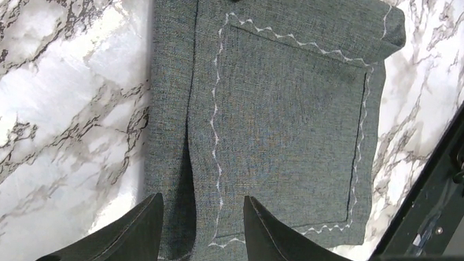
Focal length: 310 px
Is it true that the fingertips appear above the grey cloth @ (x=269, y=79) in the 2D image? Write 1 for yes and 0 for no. 0
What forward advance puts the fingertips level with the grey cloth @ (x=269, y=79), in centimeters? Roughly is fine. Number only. 13
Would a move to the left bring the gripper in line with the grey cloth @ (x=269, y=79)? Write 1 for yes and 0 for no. 0
